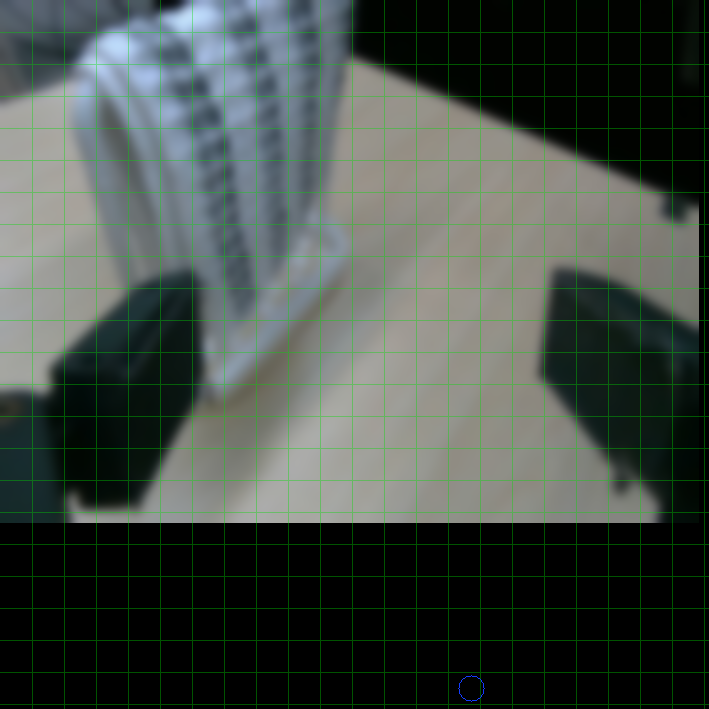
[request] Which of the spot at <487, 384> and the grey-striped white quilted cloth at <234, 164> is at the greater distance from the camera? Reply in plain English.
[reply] The spot at <487, 384> is the farther one.
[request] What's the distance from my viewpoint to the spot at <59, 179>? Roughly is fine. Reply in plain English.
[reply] Approximately 37cm.
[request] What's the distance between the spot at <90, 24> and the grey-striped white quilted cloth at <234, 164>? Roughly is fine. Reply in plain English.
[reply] I'd say 217cm.
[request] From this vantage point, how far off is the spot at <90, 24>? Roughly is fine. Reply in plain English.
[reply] 186cm or so.
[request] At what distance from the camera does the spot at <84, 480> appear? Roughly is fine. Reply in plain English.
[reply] Estimated at 6cm.
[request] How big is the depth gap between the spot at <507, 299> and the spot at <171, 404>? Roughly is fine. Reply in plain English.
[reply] That's about 27cm.
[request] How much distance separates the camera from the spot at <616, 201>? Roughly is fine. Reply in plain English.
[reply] It's roughly 46cm from the lens.
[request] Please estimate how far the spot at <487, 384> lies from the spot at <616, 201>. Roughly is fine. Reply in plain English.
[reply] Roughly 26cm in a straight line.
